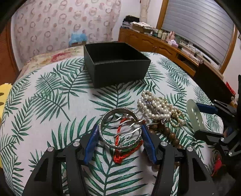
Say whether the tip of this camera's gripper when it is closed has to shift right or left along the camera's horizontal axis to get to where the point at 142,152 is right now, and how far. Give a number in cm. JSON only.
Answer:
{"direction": "right", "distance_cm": 3.3}

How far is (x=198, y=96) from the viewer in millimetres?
243

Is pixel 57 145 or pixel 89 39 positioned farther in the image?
pixel 89 39

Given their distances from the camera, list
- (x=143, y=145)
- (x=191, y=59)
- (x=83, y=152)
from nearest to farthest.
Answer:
1. (x=83, y=152)
2. (x=143, y=145)
3. (x=191, y=59)

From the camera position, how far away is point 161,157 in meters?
0.063

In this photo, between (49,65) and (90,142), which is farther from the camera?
(49,65)

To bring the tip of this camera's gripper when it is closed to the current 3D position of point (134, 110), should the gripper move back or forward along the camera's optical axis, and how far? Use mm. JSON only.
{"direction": "forward", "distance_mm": 33}

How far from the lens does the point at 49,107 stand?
0.135 metres

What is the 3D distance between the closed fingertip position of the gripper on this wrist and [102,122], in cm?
2.7

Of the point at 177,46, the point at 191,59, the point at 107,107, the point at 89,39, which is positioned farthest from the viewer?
the point at 89,39

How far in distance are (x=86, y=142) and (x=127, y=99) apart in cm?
11.7

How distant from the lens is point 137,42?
4.846 feet

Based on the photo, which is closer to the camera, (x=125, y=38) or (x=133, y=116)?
(x=133, y=116)

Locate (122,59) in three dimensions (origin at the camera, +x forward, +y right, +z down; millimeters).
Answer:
(276, 6, -139)

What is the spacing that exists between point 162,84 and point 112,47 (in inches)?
7.06

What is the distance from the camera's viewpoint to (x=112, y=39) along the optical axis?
5.926 ft

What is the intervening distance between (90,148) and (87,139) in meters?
0.011

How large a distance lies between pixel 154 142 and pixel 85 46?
0.256m

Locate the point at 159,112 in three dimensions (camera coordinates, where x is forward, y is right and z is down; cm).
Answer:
(14.6, 6.6, 1.7)

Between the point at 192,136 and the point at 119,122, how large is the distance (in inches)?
6.40

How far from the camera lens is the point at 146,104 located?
0.530ft

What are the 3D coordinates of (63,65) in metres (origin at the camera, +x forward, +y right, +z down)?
(0.218, -0.168, -0.109)

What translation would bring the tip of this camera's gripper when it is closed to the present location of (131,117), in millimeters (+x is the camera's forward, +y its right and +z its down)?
(17, 17, -11)

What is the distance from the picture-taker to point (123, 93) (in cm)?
18.5

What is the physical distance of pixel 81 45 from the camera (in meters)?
1.050

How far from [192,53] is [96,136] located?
167.6 cm

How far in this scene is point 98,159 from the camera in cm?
10.4
